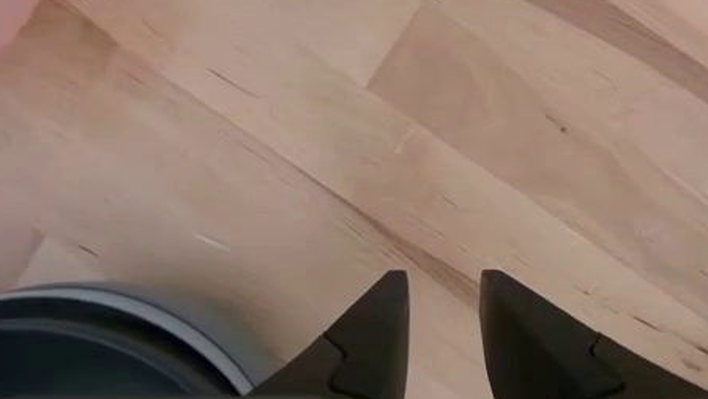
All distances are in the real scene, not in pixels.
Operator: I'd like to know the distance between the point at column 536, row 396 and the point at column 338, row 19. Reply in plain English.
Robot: The distance separating the point at column 536, row 396 and the point at column 338, row 19 is roughly 7.7 inches.
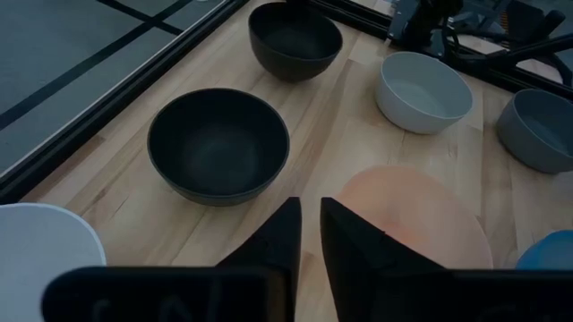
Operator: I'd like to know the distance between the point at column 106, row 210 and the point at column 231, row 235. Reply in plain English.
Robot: The distance separating the point at column 106, row 210 and the point at column 231, row 235 is roughly 5.6 inches.
